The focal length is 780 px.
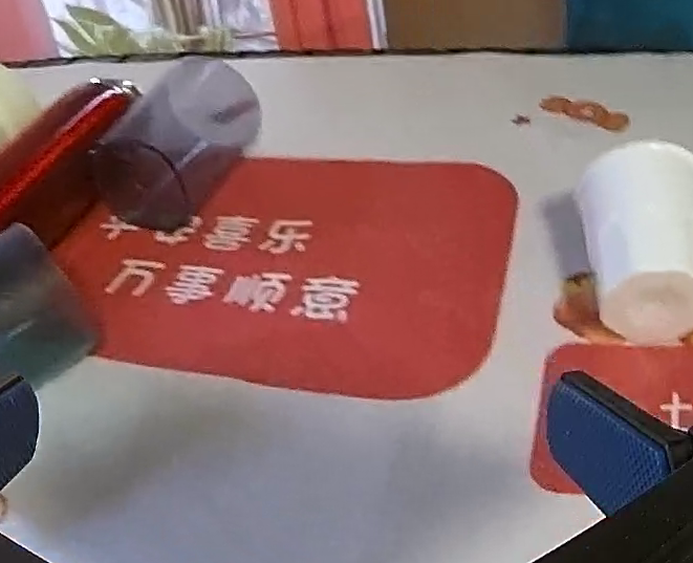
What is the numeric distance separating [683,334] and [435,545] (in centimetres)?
13.9

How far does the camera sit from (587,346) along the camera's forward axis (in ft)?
1.05

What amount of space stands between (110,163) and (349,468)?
22.0 centimetres

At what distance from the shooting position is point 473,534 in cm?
26.2

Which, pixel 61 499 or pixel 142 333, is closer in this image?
pixel 61 499

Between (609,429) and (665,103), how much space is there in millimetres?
400

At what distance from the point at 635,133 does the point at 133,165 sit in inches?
11.34

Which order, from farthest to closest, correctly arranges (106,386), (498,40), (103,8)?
(103,8) → (498,40) → (106,386)

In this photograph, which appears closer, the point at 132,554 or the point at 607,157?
the point at 132,554

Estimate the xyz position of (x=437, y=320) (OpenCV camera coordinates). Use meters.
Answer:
(0.040, 0.018, 0.347)

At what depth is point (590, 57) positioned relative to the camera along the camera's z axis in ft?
1.69

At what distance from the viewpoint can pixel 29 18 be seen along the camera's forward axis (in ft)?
2.73

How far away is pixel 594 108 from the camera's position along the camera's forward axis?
46.0cm

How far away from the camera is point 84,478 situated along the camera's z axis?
11.86 inches

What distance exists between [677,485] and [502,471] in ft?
0.68

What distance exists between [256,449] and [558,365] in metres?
0.13

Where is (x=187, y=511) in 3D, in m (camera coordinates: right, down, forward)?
(-0.059, 0.089, 0.286)

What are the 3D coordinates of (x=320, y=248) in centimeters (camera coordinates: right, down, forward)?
(-1.3, -1.6, 39.8)

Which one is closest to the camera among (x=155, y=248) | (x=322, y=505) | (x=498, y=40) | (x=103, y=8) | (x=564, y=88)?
(x=322, y=505)

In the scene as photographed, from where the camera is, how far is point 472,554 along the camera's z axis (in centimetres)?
25.6

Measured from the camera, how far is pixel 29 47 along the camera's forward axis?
85.7 centimetres

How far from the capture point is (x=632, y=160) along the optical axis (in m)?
0.31

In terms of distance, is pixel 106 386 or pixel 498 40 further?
pixel 498 40
